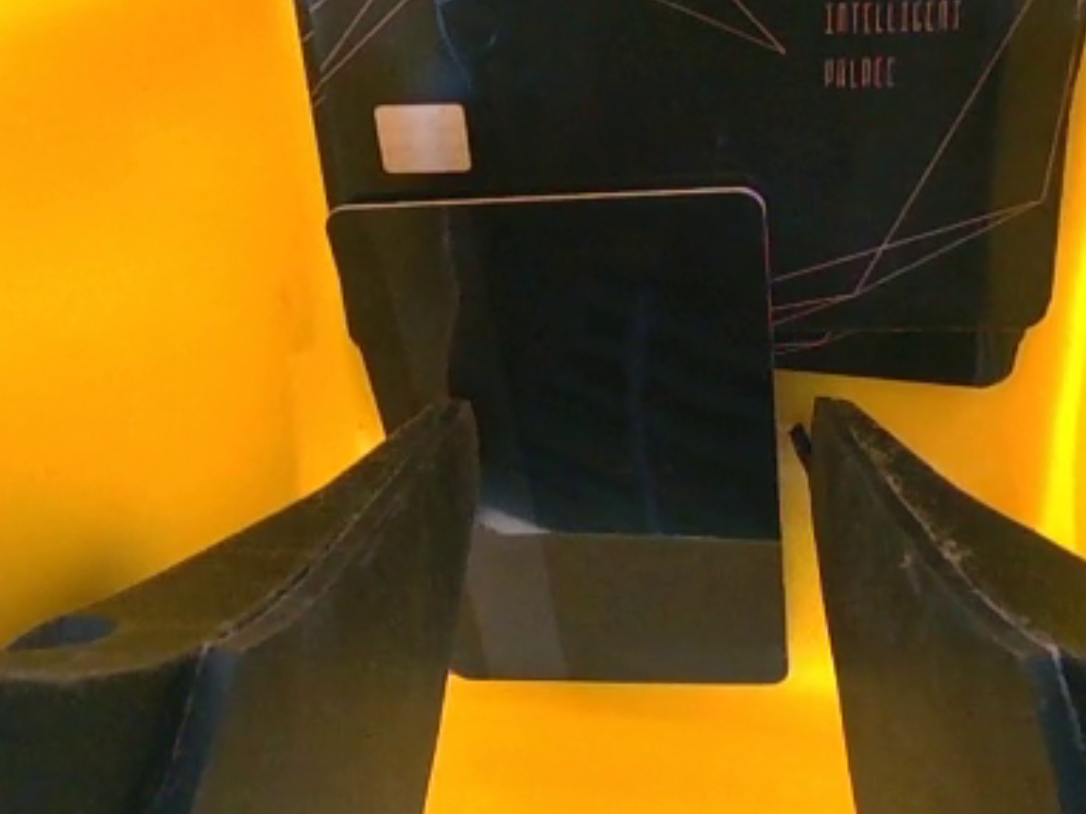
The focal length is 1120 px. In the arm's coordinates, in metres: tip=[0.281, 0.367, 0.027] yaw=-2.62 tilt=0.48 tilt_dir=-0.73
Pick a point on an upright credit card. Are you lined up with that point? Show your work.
Upright credit card: pixel (608, 330)
Going straight down, the gripper lands at: (643, 421)
Error right in the image ≈ -0.005 m
Error up in the image ≈ 0.014 m
Image right, in the arm's axes = (cos(yaw), sin(yaw)) = (cos(-2.62), sin(-2.62)) = (-0.867, -0.498)
Image up, in the arm's axes = (-sin(yaw), cos(yaw)) = (0.498, -0.867)
Move = error right * image right + error up * image up = -0.005 * (-0.867, -0.498) + 0.014 * (0.498, -0.867) = (0.011, -0.010) m
Goal = tip + move = (0.281, 0.367) + (0.011, -0.010) = (0.292, 0.357) m
Distance to move = sqrt(0.011^2 + (-0.010)^2) = 0.015 m
Lined up (within 0.02 m)? 0.015 < 0.02, so yes
